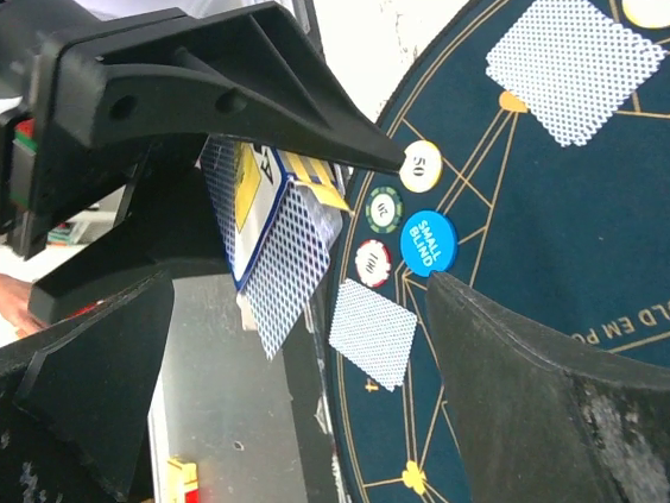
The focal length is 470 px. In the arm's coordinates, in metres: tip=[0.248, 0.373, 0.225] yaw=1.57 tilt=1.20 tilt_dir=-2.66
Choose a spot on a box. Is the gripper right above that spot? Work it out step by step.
Box: pixel (271, 218)
Where the gripper would land: (303, 281)
Gap right in the image ≈ -0.013 m
Gap up in the image ≈ 0.022 m
Image right, in the arm's axes = (cos(yaw), sin(yaw)) = (cos(1.57), sin(1.57)) = (0.001, 1.000)
Image up, in the arm's axes = (-sin(yaw), cos(yaw)) = (-1.000, 0.001)
Move = gap right × image right + gap up × image up = -0.013 × (0.001, 1.000) + 0.022 × (-1.000, 0.001) = (-0.022, -0.013) m
New position = tip + move = (0.248, 0.373) + (-0.022, -0.013) = (0.226, 0.360) m
Distance to move = √((-0.022)² + (-0.013)²) = 0.026 m
Lined up (within 0.02 m)? 0.026 ≥ 0.02, so no
